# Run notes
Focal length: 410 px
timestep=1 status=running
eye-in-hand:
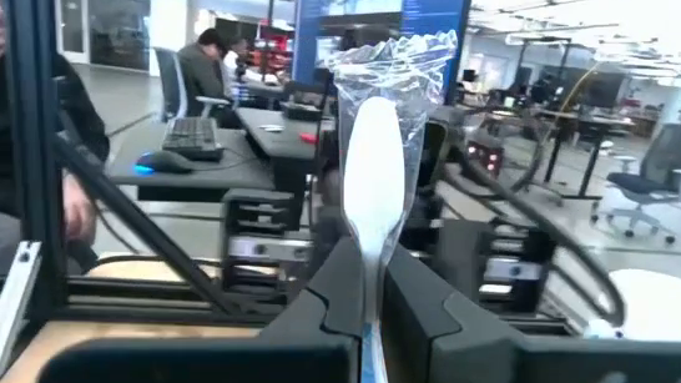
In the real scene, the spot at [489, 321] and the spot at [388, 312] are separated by 2.4 centimeters, point to point.
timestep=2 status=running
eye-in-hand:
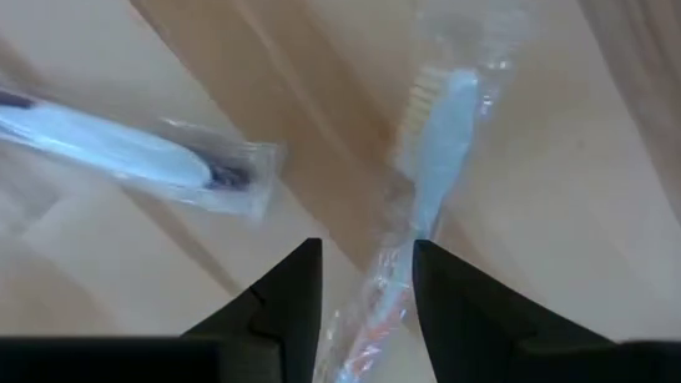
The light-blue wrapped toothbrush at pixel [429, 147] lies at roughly 11.6 centimeters from the camera.
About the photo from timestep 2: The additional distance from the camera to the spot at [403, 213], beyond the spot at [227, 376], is 9.0 centimeters.
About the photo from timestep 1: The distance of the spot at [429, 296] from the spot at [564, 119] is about 525.6 centimeters.
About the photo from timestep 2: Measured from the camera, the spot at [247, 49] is 10.5 centimeters away.
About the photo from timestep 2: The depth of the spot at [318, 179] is 12.2 centimeters.
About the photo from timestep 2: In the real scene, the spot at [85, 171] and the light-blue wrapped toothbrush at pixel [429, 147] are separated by 10.5 centimeters, point to point.
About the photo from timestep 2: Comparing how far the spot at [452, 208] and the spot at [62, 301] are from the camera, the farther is the spot at [62, 301].
